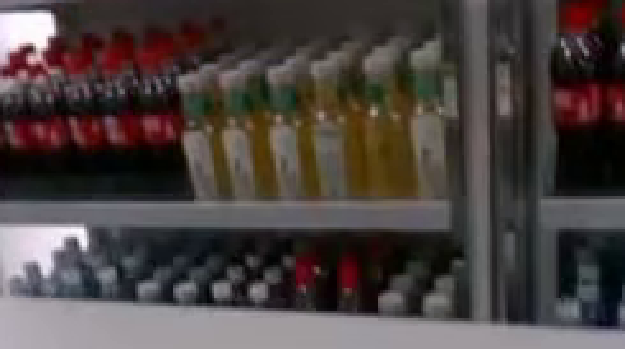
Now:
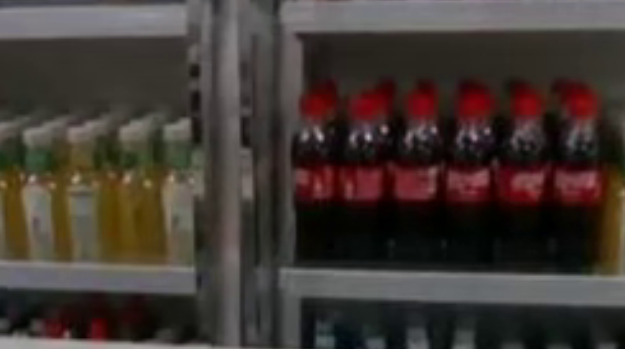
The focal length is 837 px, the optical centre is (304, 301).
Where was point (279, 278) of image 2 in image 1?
[536, 210]
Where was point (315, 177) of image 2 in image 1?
[579, 97]
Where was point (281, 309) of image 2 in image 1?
[537, 243]
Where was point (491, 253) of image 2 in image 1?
out of view
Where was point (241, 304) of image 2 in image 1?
[492, 239]
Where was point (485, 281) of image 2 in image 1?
out of view
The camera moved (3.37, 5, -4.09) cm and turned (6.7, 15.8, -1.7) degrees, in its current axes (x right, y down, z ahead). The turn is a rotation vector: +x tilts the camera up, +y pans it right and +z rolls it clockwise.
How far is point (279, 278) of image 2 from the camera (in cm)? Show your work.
Match in image 1: (536, 210)
Lens distortion: small
Without the rotation = (536, 210) rotated by (-6.7, -15.8, 1.7) degrees = (300, 314)
Shift in y = 314 - 278 = 36 px
Pixels from centre = 314 - 301 = 13 px
Depth = (focal length · move down - pixels from centre · move ahead) / shift = (837 · 5 - 13 · (-4.09)) / 36 = (4185 - (-53.17)) / 36 = 4238.17 / 36 = 117.7 cm
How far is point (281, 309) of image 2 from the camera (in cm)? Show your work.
Match in image 1: (537, 243)
Lens distortion: small
Without the rotation = (537, 243) rotated by (-6.7, -15.8, 1.7) degrees = (300, 345)
Shift in y = 345 - 309 = 36 px
Pixels from centre = 345 - 301 = 44 px
Depth = (focal length · move down - pixels from centre · move ahead) / shift = (837 · 5 - 44 · (-4.09)) / 36 = (4185 - (-179.96)) / 36 = 4364.96 / 36 = 121.2 cm
